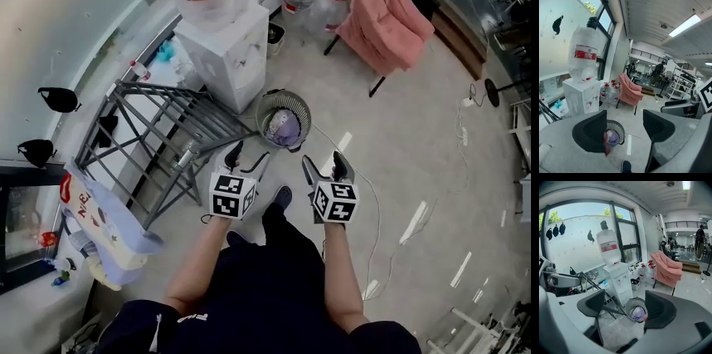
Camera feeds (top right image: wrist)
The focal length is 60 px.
Need depth of the surface at column 640, row 98 from the camera. [metres]

1.24 metres

Need depth of the surface at column 621, row 97 from the camera. [metres]

1.31 metres

Need depth of the basket @ column 614, row 132 from the camera. [metres]

0.78 metres

